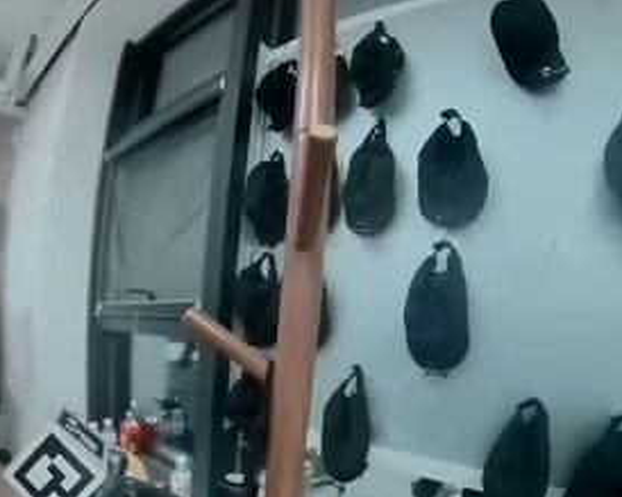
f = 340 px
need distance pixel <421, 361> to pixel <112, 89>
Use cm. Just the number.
195.5
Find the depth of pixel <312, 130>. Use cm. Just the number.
20.8
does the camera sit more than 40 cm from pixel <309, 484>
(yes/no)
yes
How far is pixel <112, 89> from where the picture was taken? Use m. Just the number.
1.715
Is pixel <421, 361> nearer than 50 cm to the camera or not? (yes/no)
no
